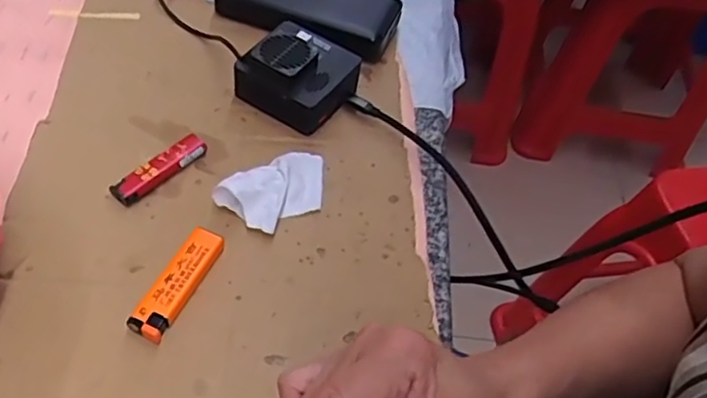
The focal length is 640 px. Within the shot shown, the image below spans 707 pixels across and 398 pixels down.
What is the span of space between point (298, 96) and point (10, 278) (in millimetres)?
237

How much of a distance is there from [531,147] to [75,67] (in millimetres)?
1328

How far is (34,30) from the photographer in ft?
1.745

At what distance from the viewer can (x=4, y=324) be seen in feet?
1.215

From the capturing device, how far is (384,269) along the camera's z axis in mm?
435

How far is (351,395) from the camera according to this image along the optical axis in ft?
0.874

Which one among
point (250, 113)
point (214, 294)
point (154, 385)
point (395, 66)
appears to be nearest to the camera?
point (154, 385)

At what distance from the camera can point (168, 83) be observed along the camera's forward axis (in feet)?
1.683

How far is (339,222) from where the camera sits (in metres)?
0.453

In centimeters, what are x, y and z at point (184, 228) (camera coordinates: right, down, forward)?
(-11.6, 2.0, 42.9)

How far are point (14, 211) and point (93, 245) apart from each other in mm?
61

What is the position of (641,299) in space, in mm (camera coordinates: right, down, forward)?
(176, 63, 406)

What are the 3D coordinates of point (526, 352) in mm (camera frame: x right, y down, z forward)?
(95, 85, 358)

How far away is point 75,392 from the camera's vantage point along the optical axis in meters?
0.352

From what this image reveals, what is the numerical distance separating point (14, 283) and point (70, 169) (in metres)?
0.095

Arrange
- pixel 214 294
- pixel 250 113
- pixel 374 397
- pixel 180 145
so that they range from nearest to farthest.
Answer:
pixel 374 397 < pixel 214 294 < pixel 180 145 < pixel 250 113

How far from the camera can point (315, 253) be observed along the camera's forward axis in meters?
0.434

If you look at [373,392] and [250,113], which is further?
[250,113]

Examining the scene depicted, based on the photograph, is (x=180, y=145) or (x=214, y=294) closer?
(x=214, y=294)

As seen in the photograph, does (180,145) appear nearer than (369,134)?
Yes

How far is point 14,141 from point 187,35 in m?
0.171

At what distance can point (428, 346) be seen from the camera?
286 mm

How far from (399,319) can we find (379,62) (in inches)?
9.71
